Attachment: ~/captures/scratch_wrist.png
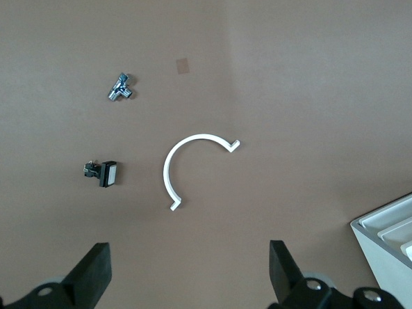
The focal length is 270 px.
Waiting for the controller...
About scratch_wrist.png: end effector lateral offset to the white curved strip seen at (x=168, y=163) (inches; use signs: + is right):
-2.9
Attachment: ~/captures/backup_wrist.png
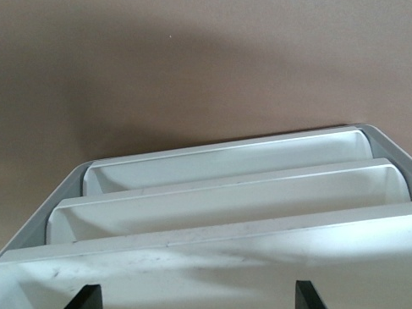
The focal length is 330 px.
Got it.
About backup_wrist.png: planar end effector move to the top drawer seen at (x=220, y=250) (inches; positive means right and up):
[0.4, 0.6]
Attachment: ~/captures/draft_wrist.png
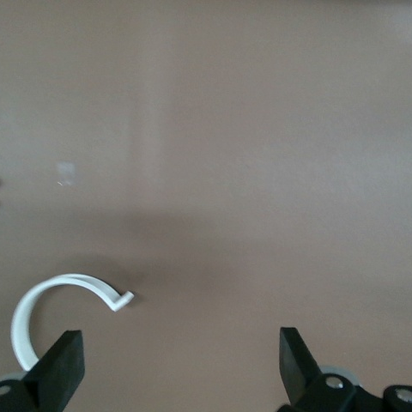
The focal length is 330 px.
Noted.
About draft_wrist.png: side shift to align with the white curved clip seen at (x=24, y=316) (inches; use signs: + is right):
-9.6
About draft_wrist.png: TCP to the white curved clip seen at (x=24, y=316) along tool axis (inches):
11.4
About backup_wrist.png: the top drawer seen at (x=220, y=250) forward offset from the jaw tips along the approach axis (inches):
0.6
